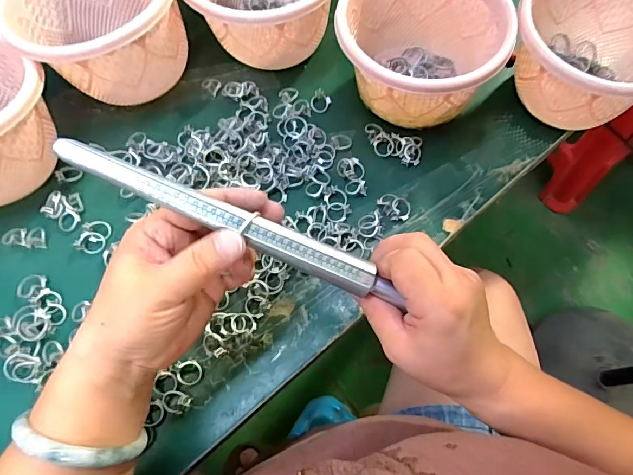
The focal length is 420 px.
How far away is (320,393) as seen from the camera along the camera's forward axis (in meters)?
1.009

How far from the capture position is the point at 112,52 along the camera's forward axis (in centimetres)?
37.3

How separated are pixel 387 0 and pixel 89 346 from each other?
384mm

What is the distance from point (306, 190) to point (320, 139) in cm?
5.9

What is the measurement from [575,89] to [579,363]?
2.788 ft

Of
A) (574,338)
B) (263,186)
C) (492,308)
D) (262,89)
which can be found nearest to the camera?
(263,186)

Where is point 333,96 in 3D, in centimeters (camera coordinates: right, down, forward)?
(2.0, -14.1, 43.6)

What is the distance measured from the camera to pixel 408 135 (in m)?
0.410

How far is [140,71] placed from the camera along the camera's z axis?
0.398 meters

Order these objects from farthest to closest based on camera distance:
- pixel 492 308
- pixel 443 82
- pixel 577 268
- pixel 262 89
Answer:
pixel 577 268, pixel 492 308, pixel 262 89, pixel 443 82

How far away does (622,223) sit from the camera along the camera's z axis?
1186mm

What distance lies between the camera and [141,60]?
389mm

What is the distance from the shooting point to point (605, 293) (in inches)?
40.18

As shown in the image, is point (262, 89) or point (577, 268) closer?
point (262, 89)

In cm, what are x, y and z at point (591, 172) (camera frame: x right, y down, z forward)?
(71.7, -16.9, 102.5)

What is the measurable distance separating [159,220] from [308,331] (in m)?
0.152

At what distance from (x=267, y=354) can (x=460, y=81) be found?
27.1cm

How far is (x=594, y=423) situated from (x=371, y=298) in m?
0.174

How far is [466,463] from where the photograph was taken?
7.77 inches

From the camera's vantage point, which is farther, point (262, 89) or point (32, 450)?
point (262, 89)

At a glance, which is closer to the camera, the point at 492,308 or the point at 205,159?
the point at 205,159

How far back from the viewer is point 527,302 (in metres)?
1.041

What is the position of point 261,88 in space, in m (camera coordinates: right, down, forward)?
(-0.053, -0.150, 0.447)
